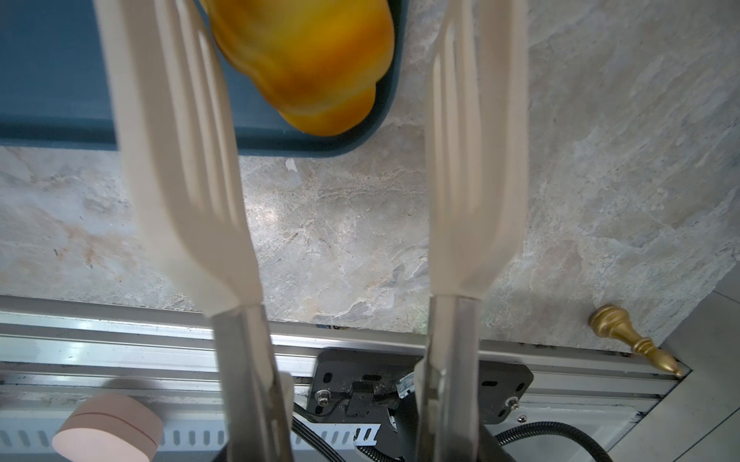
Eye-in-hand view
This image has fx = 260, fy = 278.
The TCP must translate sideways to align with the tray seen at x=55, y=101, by 13 centimeters to the left.
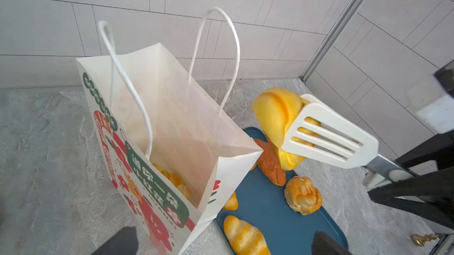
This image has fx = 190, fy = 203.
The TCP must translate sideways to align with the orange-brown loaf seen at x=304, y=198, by 19 centimeters to the right.
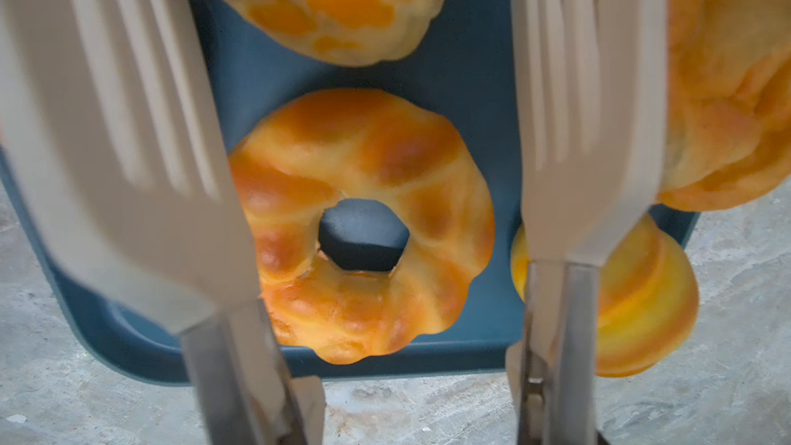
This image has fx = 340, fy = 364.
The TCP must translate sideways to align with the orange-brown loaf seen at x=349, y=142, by 2 centimeters to the left.
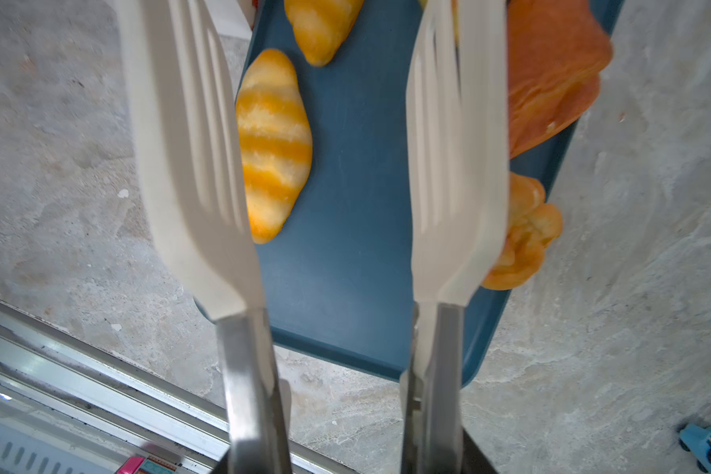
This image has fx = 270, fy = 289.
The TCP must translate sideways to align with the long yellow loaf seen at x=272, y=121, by 5 centimeters to the left.
